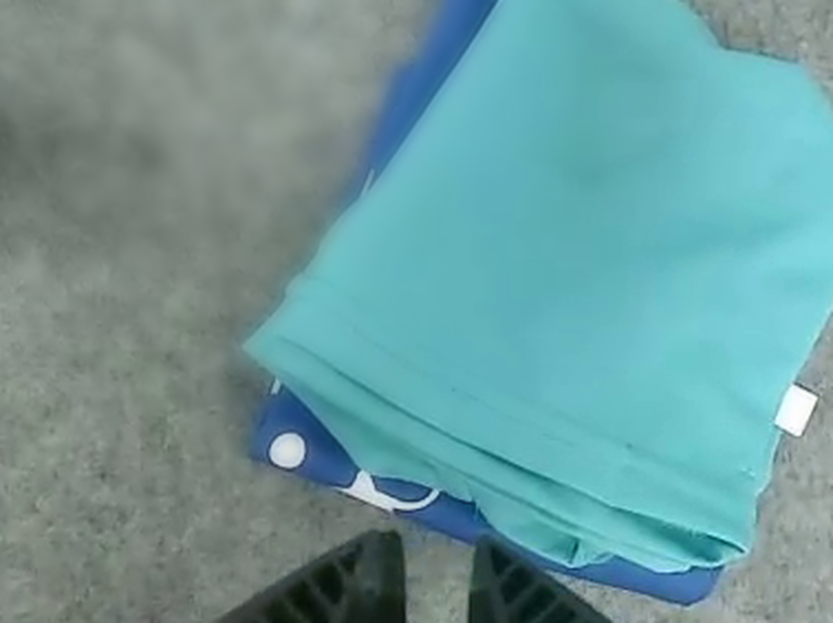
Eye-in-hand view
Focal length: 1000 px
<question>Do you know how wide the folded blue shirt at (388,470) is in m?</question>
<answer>0.132</answer>
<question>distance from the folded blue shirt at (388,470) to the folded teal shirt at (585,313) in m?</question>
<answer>0.070</answer>
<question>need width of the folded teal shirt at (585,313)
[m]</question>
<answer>0.142</answer>
